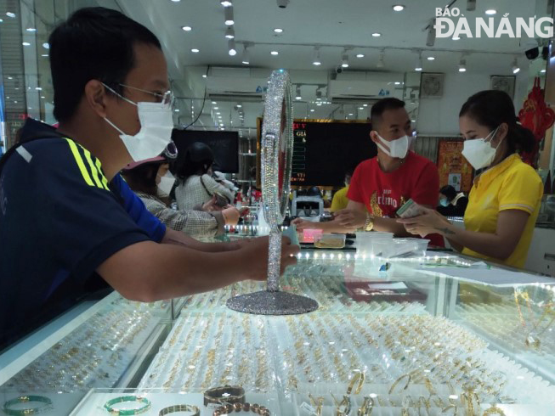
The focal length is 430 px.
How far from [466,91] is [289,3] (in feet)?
17.6

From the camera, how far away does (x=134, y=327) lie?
1.03m

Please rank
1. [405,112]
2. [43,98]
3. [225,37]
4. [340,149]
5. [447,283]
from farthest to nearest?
1. [225,37]
2. [340,149]
3. [43,98]
4. [405,112]
5. [447,283]

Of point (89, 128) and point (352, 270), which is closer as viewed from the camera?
point (89, 128)

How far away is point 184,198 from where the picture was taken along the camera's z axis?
159 inches

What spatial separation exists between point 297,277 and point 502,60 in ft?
28.1

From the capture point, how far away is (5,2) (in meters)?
2.94

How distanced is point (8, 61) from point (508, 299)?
334cm

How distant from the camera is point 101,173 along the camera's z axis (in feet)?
2.62

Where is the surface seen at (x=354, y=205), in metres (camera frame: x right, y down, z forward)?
(0.53, -0.02, 2.89)

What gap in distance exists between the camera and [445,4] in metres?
5.70

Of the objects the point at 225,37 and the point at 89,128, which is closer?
the point at 89,128

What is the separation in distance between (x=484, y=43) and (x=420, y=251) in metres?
6.92

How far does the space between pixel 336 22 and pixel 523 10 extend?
255 centimetres

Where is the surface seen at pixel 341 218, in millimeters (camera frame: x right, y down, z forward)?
(304, 51, 2029)

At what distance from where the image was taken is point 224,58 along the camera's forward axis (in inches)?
331

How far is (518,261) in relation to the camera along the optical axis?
1.97 m

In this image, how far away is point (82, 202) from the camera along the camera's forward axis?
28.3 inches

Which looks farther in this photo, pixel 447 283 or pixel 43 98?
pixel 43 98

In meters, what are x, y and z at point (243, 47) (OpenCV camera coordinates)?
(-0.61, -2.90, 7.67)

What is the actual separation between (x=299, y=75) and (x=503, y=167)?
25.6 feet

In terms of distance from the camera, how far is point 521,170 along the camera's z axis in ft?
6.21

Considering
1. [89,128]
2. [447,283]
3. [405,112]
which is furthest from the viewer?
[405,112]
